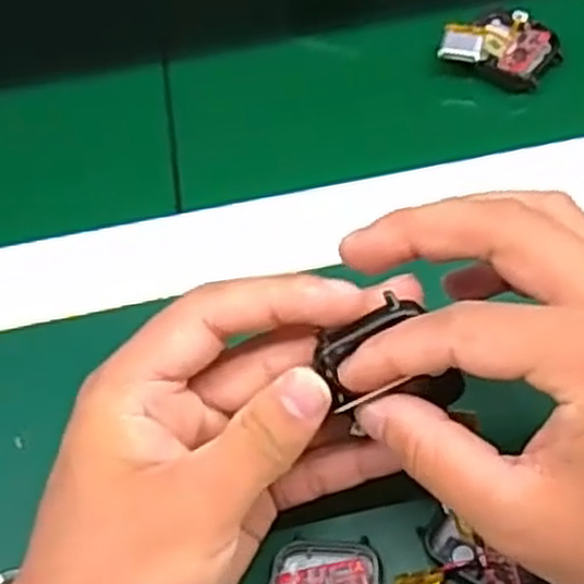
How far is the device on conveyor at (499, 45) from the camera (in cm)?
41.4
